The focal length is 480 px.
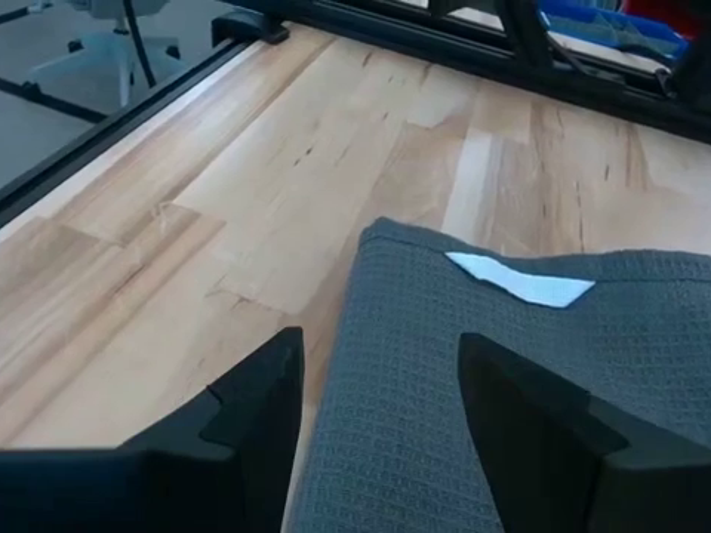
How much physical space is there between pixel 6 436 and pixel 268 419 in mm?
126

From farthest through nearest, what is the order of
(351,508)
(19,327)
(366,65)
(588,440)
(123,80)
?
1. (123,80)
2. (366,65)
3. (19,327)
4. (351,508)
5. (588,440)

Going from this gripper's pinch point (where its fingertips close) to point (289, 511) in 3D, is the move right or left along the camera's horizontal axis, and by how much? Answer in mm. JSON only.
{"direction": "left", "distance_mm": 27}

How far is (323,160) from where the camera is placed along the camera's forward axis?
284mm

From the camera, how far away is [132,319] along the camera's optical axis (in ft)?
0.606

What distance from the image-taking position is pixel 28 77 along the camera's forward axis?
1.752 metres

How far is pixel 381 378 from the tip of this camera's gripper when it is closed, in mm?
62

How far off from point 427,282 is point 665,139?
0.307 meters

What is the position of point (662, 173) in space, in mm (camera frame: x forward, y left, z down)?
(348, -218, -66)

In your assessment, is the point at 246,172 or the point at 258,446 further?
the point at 246,172

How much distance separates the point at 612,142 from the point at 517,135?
0.080 meters

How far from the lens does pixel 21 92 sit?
1701mm

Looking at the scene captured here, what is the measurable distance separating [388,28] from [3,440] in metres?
0.397

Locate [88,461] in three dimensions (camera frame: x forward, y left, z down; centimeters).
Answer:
(3.4, 1.9, 1.4)

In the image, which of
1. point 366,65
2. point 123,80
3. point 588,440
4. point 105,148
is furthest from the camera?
point 123,80

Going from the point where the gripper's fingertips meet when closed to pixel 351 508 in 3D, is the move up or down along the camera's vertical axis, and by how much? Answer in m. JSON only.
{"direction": "down", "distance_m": 0.052}

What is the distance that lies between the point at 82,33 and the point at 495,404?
258.3cm

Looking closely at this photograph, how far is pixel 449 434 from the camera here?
0.526ft

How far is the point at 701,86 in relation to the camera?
378 millimetres

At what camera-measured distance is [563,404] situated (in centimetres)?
7.3

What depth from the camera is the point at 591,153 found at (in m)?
0.350

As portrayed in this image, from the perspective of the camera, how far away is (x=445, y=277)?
202mm

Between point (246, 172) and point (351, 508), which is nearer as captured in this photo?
point (351, 508)

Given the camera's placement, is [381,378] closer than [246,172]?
Yes

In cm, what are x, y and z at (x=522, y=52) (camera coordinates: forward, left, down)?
(39.6, -13.5, -17.4)

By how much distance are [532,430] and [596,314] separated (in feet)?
0.475

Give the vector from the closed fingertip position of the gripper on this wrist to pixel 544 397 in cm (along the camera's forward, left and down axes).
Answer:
(-3.3, -2.3, 0.1)
